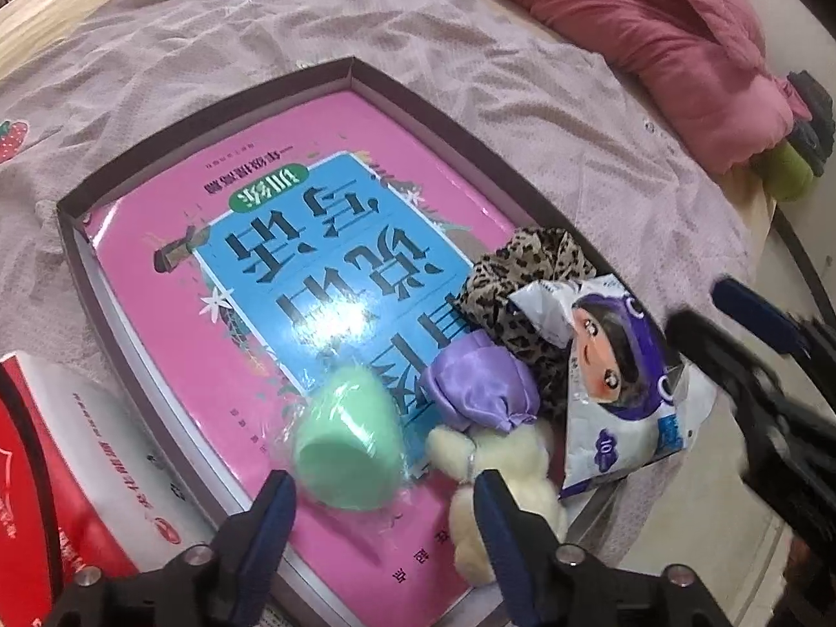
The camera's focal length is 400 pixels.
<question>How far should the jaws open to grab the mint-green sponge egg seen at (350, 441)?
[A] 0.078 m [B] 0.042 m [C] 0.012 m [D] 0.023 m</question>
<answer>B</answer>
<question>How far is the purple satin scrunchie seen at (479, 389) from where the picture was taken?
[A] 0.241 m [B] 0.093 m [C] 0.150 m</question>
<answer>C</answer>
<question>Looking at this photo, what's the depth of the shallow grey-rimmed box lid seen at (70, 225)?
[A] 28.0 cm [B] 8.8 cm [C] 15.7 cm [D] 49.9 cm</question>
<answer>C</answer>
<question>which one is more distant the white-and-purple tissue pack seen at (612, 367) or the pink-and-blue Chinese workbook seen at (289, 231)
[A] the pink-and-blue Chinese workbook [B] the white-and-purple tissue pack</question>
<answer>A</answer>
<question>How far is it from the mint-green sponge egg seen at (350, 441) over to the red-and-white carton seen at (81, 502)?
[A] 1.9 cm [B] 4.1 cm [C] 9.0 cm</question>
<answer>C</answer>
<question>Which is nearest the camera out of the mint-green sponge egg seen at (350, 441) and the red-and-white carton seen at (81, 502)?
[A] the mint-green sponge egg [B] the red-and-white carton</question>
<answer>B</answer>
